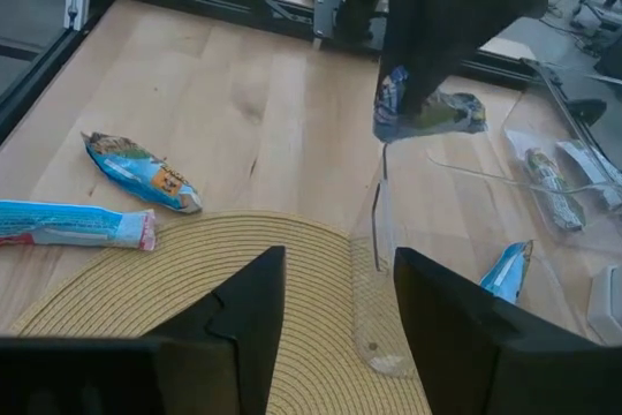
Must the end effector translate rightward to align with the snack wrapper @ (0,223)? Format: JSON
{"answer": false}
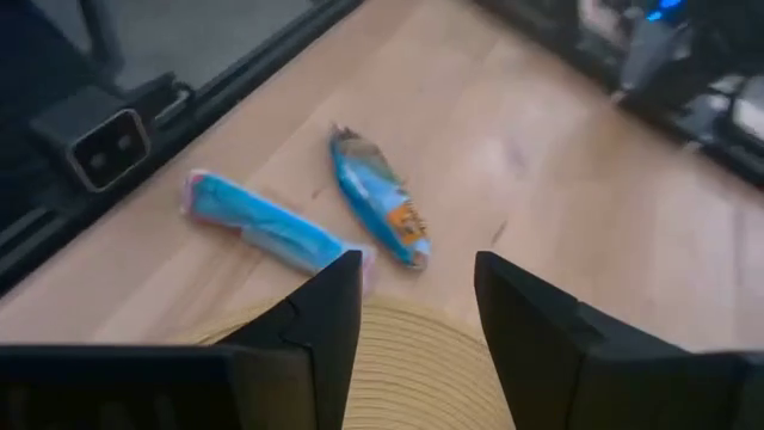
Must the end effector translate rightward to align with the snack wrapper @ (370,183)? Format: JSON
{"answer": false}
